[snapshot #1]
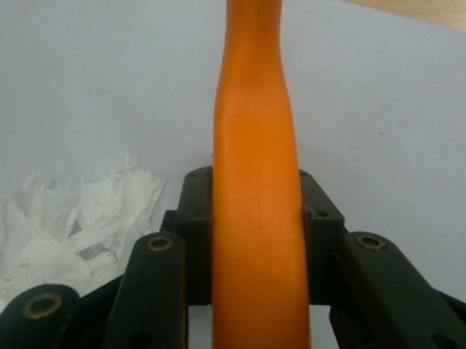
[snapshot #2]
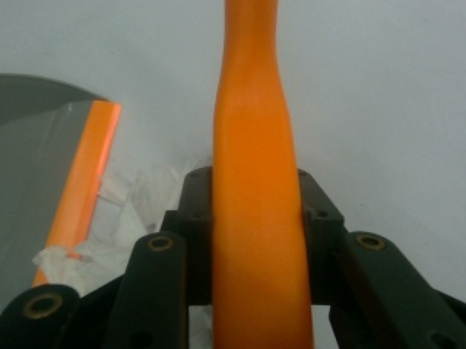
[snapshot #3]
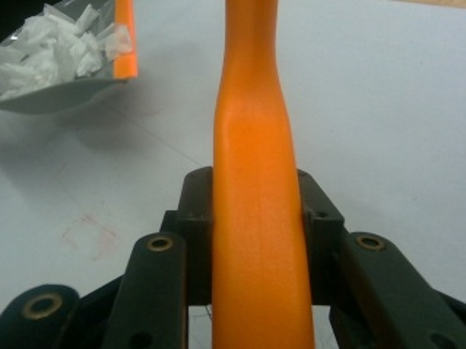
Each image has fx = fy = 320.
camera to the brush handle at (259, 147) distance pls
9.0 cm or so.
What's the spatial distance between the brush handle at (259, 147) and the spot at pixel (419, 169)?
I'd say 17.7 cm.
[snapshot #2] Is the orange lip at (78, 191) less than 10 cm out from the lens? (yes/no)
No.
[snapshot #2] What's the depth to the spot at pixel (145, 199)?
Roughly 16.5 cm from the viewpoint.
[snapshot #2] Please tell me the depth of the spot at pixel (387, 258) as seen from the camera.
6.7 cm from the camera.
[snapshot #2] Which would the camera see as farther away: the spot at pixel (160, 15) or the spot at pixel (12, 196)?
the spot at pixel (160, 15)
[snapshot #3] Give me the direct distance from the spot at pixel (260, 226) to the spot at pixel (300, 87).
It comes to 25.1 cm.
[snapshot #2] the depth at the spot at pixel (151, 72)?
20.9 cm.
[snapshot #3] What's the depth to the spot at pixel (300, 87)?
Looks like 30.4 cm.
